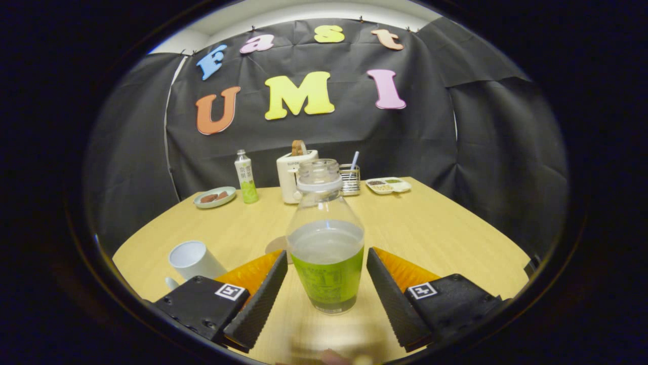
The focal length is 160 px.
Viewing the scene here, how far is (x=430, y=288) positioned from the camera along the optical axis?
0.196 feet

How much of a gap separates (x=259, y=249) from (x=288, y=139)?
1.925ft

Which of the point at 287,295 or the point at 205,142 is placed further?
the point at 205,142

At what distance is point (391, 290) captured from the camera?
7.7 cm

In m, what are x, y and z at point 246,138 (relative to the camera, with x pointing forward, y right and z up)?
(0.698, -0.405, 0.270)

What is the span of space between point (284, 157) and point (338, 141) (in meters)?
0.317

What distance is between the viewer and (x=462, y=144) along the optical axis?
0.668 m

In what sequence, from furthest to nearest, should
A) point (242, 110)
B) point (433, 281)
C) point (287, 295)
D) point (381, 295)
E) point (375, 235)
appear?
point (242, 110), point (375, 235), point (287, 295), point (381, 295), point (433, 281)

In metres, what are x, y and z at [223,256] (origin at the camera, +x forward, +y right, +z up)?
(0.255, -0.220, -0.168)

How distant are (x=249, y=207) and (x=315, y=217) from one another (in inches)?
18.75

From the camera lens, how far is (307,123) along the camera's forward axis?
710 millimetres

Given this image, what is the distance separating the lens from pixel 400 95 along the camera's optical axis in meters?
0.672

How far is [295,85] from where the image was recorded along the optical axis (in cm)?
66.1

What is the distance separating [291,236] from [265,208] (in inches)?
16.66

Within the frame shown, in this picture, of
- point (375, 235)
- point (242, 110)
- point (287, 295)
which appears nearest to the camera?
point (287, 295)

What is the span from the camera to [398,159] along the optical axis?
0.765 metres

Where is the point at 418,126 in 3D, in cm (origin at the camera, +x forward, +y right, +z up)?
(71.5, 47.6, 36.2)

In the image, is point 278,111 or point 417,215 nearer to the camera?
point 417,215

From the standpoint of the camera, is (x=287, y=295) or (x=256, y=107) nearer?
(x=287, y=295)

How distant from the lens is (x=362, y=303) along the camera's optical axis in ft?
0.514

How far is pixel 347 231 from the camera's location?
0.367 ft

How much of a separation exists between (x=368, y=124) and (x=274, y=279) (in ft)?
2.556

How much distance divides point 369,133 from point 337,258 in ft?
2.415
